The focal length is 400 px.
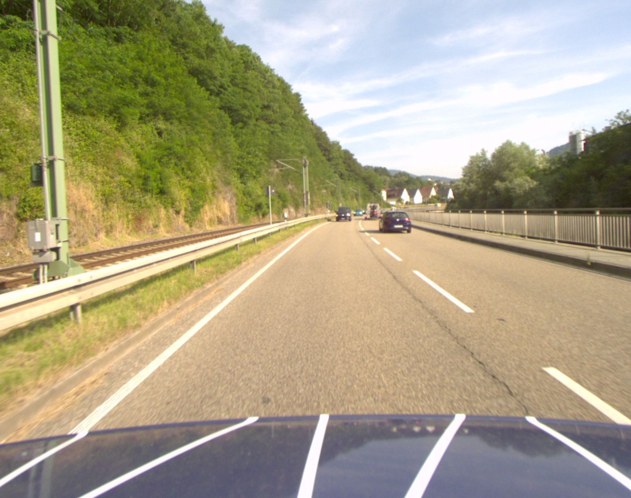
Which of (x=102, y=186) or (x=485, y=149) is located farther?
(x=485, y=149)

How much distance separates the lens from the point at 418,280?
361 inches

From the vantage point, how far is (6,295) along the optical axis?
9364mm

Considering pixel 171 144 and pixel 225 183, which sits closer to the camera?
pixel 171 144

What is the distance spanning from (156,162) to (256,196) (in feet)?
78.7

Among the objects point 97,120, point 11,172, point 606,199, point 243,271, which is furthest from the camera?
point 606,199

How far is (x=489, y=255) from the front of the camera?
45.2 feet

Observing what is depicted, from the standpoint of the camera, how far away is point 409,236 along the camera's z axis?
2292 cm

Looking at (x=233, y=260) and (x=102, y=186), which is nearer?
(x=233, y=260)

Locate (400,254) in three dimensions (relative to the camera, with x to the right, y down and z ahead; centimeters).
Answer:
(306, 16, 1436)

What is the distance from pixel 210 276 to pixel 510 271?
744cm

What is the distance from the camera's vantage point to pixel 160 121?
3292 centimetres

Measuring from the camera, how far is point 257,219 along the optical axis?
163 feet

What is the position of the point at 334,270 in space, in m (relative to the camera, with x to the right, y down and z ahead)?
(0.52, 0.56, 11.05)

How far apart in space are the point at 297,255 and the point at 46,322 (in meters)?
10.6

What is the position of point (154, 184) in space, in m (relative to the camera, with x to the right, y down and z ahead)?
(-10.52, -4.31, 26.30)

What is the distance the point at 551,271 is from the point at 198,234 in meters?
22.3

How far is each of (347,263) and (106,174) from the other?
1692 cm

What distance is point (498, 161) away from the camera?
7231cm

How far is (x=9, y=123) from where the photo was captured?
16898 millimetres

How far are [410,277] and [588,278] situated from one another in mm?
3982

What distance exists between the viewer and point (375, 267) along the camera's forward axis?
11201 millimetres

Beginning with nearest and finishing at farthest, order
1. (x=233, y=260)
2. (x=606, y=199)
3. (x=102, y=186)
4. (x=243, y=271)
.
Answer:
(x=243, y=271), (x=233, y=260), (x=102, y=186), (x=606, y=199)
